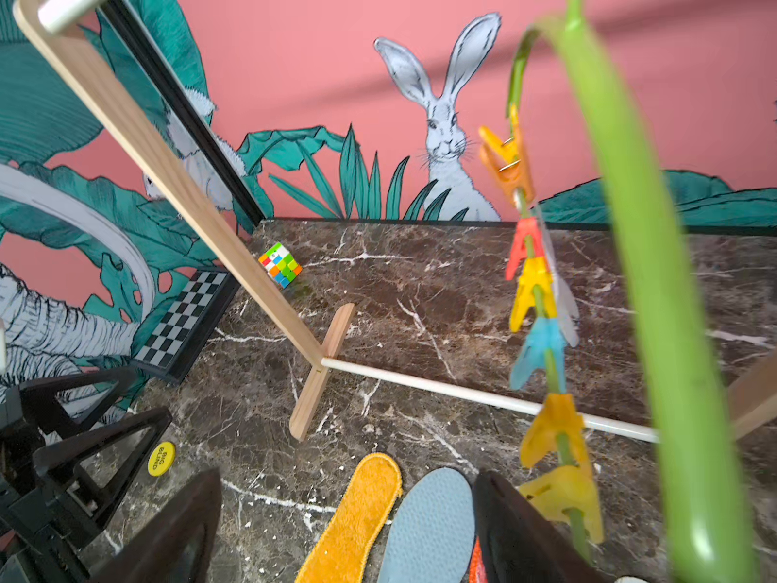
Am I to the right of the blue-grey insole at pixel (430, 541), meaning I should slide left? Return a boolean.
false
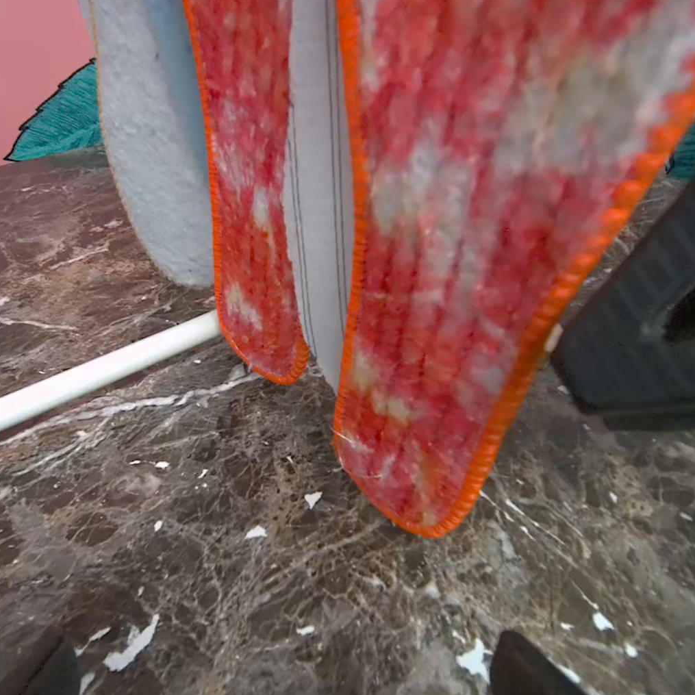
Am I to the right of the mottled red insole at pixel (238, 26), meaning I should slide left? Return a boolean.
true
